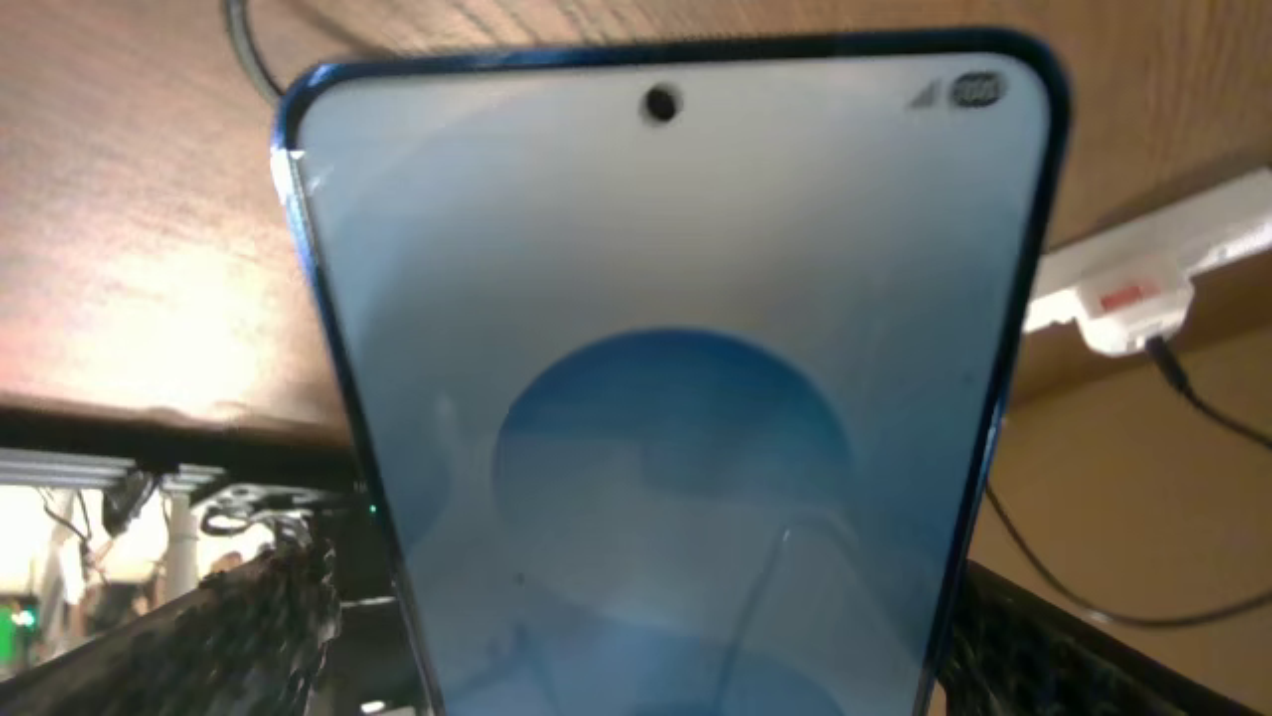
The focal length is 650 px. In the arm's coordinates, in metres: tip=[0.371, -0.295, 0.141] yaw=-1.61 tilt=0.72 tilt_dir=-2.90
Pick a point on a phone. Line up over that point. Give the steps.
Phone: at (668, 251)
Spot straight below the gripper: (630, 587)
Offset right in the image ≈ 0.010 m
Offset up in the image ≈ 0.047 m
Image right, in the arm's axes = (cos(yaw), sin(yaw)) = (cos(-1.61), sin(-1.61)) = (-0.039, -0.999)
Image up, in the arm's axes = (-sin(yaw), cos(yaw)) = (0.999, -0.039)
Move = offset right * image right + offset up * image up = 0.010 * (-0.039, -0.999) + 0.047 * (0.999, -0.039) = (0.047, -0.012) m
New position = tip + move = (0.371, -0.295) + (0.047, -0.012) = (0.418, -0.307) m
Distance to move = sqrt(0.047^2 + (-0.012)^2) = 0.049 m
Lined up already (within 0.02 m)? 0.049 >= 0.02, so no
